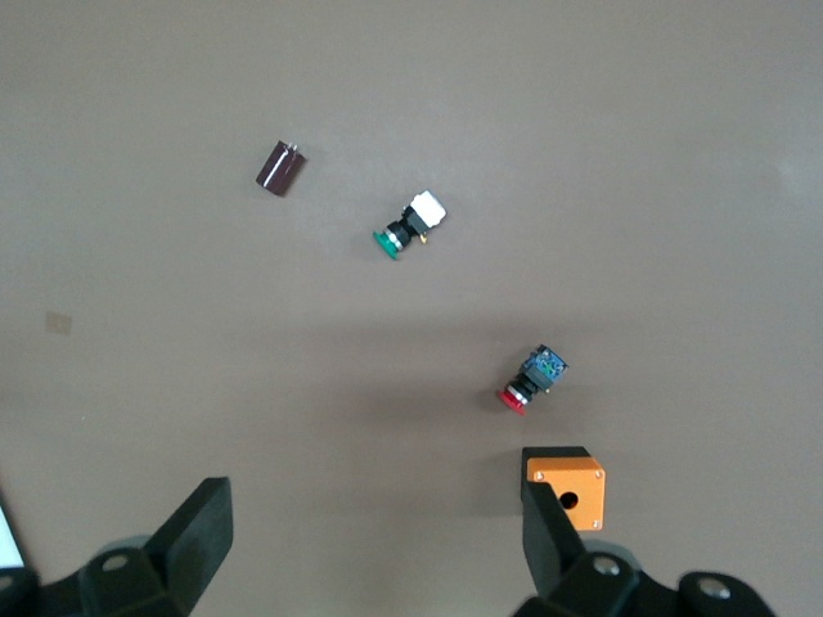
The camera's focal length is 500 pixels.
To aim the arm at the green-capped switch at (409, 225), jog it 0.9 centimeters right and 10.7 centimeters up.
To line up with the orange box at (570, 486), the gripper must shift right.
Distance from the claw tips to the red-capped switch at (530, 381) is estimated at 42.2 centimeters.
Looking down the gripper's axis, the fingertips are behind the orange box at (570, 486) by 35.7 centimeters.
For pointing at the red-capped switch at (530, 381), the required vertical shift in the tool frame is down.
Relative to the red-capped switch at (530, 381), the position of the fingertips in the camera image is lower.
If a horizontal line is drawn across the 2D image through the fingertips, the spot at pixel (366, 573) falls below it.
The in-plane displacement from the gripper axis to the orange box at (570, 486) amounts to 18.4 centimeters right and 17.5 centimeters down.
